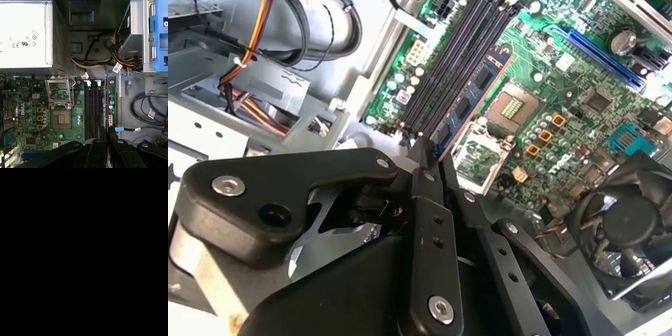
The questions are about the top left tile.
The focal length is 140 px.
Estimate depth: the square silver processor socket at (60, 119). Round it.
approximately 31 cm

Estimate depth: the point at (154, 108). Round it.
approximately 28 cm

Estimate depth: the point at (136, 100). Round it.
approximately 31 cm

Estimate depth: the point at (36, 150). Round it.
approximately 32 cm

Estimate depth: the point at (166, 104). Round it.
approximately 30 cm

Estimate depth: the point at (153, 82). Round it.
approximately 26 cm

